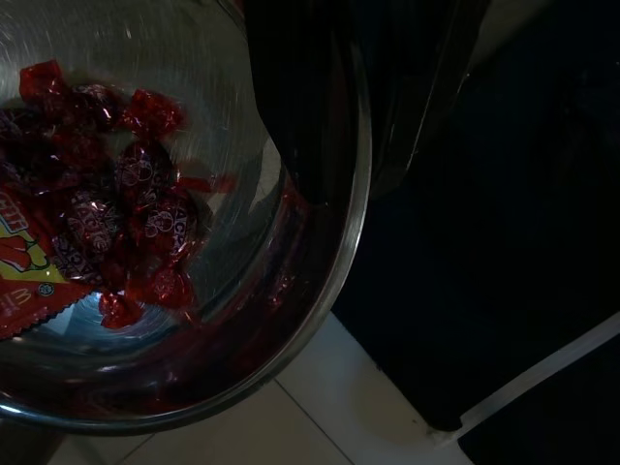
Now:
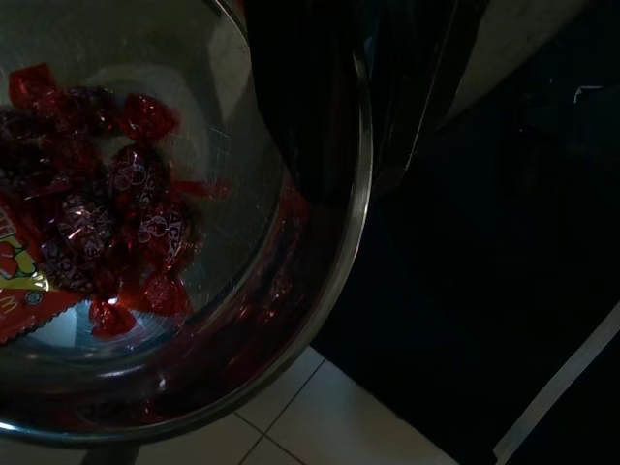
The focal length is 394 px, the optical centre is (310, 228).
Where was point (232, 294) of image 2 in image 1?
moved
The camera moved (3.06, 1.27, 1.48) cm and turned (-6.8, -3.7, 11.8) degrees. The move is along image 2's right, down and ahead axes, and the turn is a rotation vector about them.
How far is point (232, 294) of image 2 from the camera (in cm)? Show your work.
Match in image 1: it moved, so can't triangulate
Depth by eye ≈ 13.0 cm
